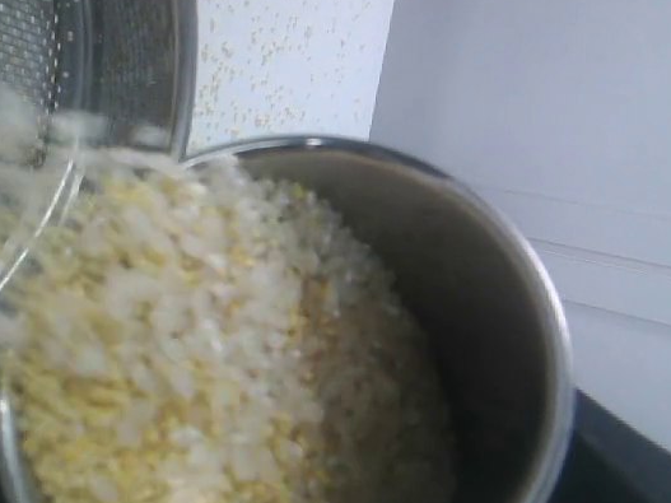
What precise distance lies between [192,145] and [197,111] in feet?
0.052

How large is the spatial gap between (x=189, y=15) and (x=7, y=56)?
55 mm

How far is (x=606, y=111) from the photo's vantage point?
872 millimetres

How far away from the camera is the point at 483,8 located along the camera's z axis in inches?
36.22

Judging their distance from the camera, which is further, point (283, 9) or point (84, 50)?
point (283, 9)

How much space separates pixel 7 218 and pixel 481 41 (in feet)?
2.803

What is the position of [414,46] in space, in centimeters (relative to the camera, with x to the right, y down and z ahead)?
(12.2, -31.9, 97.7)

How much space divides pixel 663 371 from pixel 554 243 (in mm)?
221

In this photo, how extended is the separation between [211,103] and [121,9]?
96 mm

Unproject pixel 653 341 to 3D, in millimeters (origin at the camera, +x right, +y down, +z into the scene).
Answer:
(434, 123, 878)

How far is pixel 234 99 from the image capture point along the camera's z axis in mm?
309

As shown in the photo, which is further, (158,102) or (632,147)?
(632,147)

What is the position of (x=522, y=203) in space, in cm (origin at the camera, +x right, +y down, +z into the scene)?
(27.9, -7.2, 94.4)

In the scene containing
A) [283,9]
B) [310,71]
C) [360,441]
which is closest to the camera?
[360,441]

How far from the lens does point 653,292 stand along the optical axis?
877mm

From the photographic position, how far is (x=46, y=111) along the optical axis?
0.201m

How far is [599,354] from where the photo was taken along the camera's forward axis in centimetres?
90.8

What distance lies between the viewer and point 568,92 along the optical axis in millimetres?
890

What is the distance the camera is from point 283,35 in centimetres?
33.7

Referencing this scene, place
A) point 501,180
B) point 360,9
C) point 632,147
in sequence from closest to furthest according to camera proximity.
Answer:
point 360,9
point 632,147
point 501,180

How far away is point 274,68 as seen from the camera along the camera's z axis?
13.20 inches

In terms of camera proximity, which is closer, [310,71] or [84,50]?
[84,50]

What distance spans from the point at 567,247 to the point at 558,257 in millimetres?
19
